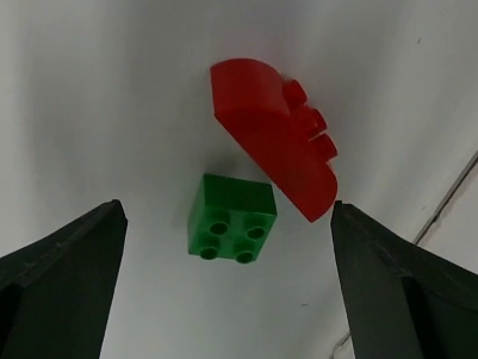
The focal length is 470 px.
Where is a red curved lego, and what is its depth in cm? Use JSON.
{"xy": [273, 134], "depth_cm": 15.3}
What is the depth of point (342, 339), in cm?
30.2
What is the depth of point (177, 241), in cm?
22.6
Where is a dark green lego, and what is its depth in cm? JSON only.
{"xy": [233, 217], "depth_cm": 19.2}
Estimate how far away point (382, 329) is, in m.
0.097
